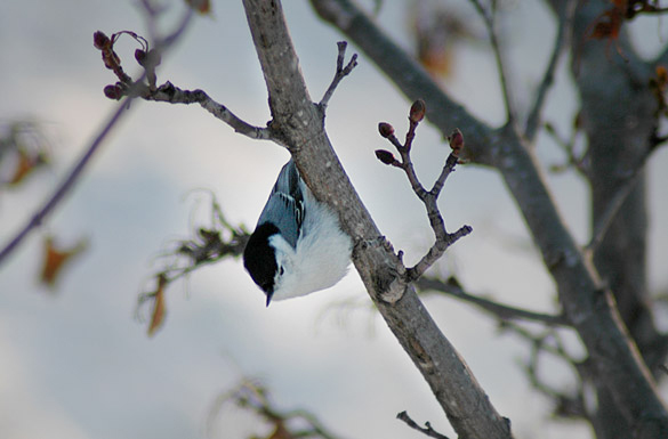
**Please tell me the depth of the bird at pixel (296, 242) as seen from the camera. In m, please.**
0.810m from the camera.

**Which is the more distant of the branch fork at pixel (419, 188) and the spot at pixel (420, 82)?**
The spot at pixel (420, 82) is the more distant one.

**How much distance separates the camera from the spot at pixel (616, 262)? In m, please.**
Roughly 1.064m from the viewpoint.

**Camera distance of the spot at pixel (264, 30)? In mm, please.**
629mm or so.

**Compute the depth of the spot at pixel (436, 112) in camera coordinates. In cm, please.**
It's roughly 92.3cm from the lens.

